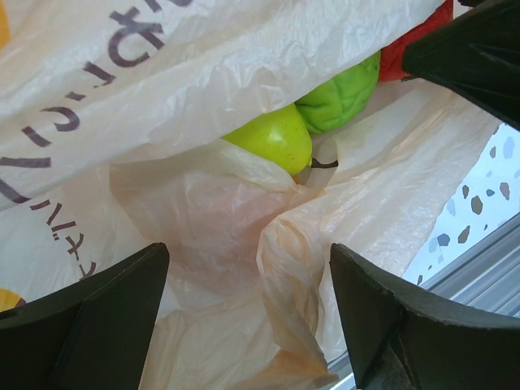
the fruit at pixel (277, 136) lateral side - Right.
